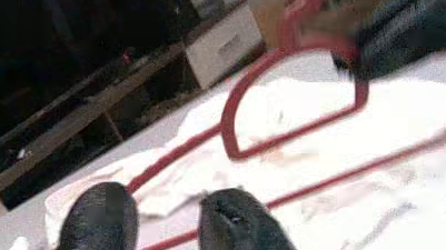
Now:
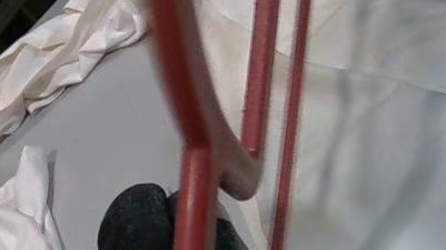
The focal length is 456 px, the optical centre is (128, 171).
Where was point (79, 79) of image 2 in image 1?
[163, 214]
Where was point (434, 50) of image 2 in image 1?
out of view
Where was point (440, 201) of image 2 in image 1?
out of view
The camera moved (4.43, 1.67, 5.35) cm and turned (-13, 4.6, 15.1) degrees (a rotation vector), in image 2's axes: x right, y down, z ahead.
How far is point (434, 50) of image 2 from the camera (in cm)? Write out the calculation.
In image 1: out of view, so can't triangulate
Depth: about 17.4 cm
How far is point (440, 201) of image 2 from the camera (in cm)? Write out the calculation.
In image 1: out of view, so can't triangulate
Depth: about 14.9 cm
